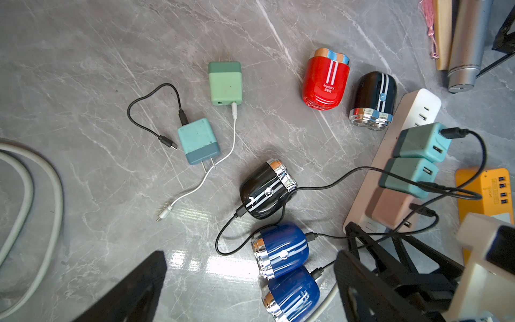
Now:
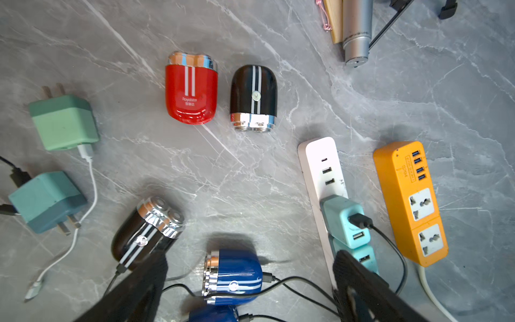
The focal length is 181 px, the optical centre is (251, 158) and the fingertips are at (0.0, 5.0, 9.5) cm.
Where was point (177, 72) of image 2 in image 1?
[325, 63]
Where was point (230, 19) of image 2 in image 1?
[358, 33]
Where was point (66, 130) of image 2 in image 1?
[231, 88]
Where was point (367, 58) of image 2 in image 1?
[472, 87]
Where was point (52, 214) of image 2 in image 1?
[205, 151]
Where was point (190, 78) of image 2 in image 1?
[333, 70]
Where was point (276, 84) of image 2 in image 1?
[394, 91]
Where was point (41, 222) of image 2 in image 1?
[196, 155]
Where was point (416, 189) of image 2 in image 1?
[498, 211]
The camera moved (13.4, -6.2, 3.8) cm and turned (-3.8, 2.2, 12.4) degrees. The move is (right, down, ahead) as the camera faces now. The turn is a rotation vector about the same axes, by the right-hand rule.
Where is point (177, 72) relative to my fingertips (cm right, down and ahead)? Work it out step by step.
Same point in image 1: (325, 63)
Lens distortion: small
Corrected for the turn = (325, 63) rotated by (3.8, -2.2, -12.4) degrees = (296, 35)
Shift in x = 296 - 177 = 119 px
Pixels from centre = 296 - 251 = 45 px
Depth = (focal length · move right - pixels from centre · move ahead) / shift = (181 · 13.4 - 45 · 3.8) / 119 = (2425.4 - 171) / 119 = 2254.4 / 119 = 18.9 cm
Right of the camera ≈ -7.8 cm
Down from the camera ≈ -8.4 cm
Offset = (right, down, depth) - fingertips = (-7.8, -8.4, 18.9) - (0.0, 5.0, 9.5) = (-7.8, -13.4, 9.4) cm
Between the fingers? no
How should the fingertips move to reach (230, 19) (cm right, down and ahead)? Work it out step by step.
Same point in image 1: (358, 33)
Lens distortion: small
Corrected for the turn = (358, 33) rotated by (3.8, -2.2, -12.4) degrees = (323, -3)
Shift in x = 323 - 230 = 93 px
Pixels from centre = 323 - 251 = 72 px
Depth = (focal length · move right - pixels from centre · move ahead) / shift = (181 · 13.4 - 72 · 3.8) / 93 = (2425.4 - 273.6) / 93 = 2151.8 / 93 = 23.1 cm
Right of the camera ≈ -2.7 cm
Down from the camera ≈ -16.6 cm
Offset = (right, down, depth) - fingertips = (-2.7, -16.6, 23.1) - (0.0, 5.0, 9.5) = (-2.7, -21.6, 13.6) cm
Between the fingers? no
